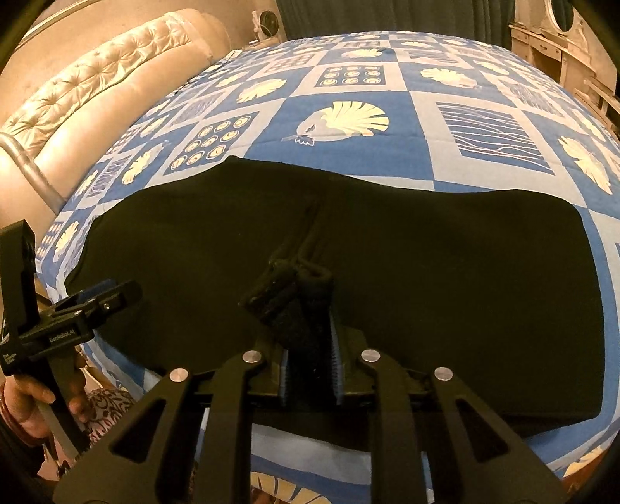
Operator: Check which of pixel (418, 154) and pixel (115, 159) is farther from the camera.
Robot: pixel (115, 159)
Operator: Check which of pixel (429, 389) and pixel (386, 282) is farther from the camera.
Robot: pixel (386, 282)
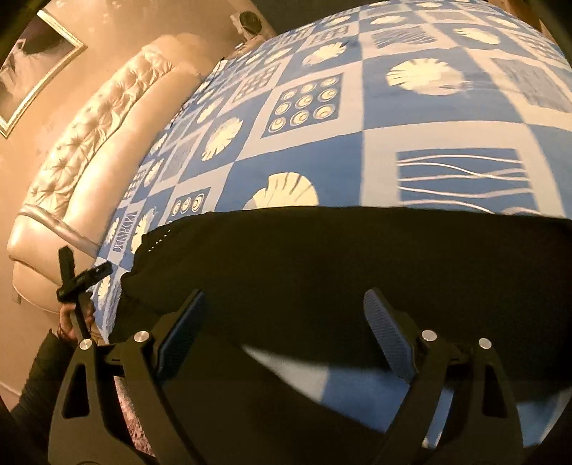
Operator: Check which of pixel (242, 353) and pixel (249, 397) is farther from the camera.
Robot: pixel (242, 353)
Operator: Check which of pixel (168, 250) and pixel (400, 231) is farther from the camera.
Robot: pixel (168, 250)
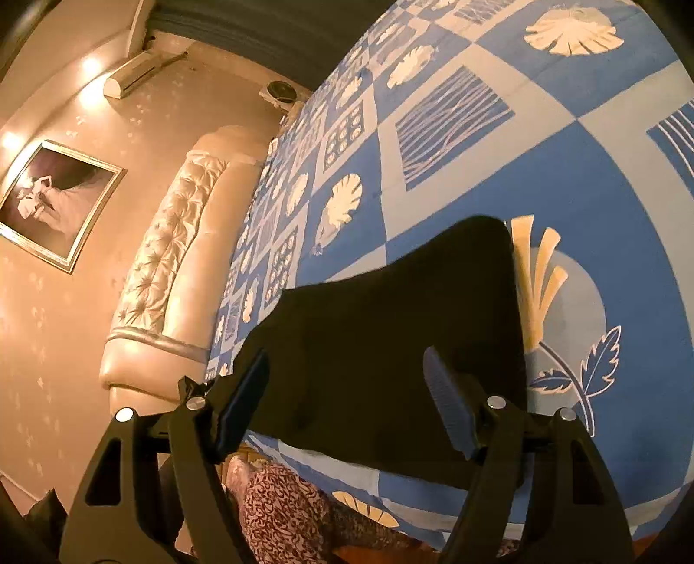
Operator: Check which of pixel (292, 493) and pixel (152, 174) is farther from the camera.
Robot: pixel (152, 174)
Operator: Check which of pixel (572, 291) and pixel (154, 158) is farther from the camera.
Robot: pixel (154, 158)
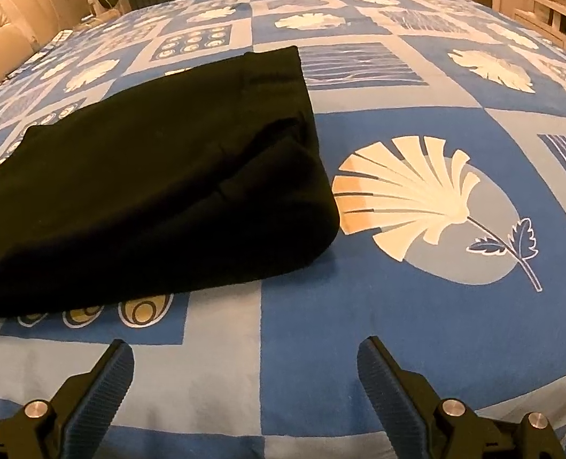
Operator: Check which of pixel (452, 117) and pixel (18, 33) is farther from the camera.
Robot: pixel (18, 33)
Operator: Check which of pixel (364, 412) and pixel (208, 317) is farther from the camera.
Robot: pixel (208, 317)
